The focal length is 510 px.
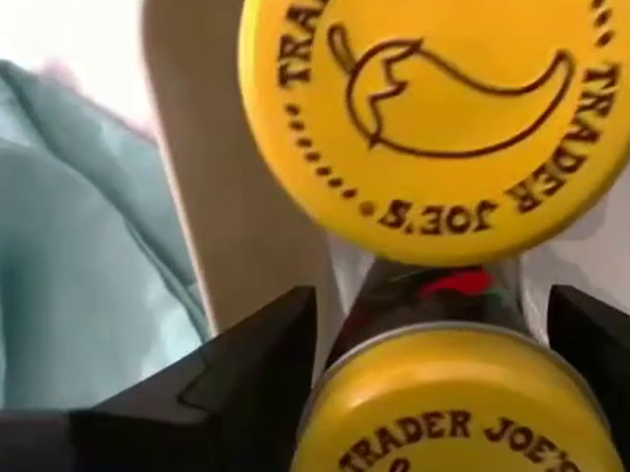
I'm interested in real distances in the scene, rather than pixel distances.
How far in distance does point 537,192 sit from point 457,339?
2.0 cm

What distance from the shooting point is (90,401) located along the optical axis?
0.630 ft

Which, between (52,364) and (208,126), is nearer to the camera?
(208,126)

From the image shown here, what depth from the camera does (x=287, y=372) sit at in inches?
3.33

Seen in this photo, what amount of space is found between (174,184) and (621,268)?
14.2 cm

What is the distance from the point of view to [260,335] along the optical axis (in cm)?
8.1

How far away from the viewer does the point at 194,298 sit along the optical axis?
0.19m

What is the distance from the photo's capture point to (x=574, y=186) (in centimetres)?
5.2

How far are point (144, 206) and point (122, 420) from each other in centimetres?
15.1

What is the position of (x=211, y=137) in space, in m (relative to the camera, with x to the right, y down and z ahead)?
(-0.020, -0.019, 0.103)

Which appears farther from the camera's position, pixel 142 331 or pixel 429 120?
pixel 142 331

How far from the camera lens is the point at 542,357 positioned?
2.32 inches

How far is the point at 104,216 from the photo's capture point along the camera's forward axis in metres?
0.18

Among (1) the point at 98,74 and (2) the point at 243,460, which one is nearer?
(2) the point at 243,460

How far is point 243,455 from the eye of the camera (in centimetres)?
6.8

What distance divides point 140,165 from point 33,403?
0.09 m

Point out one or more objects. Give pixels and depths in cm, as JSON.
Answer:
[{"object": "yellow-capped jar", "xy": [426, 424], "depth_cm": 5.8}]

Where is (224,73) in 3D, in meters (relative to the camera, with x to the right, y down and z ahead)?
(-0.017, -0.032, 0.104)
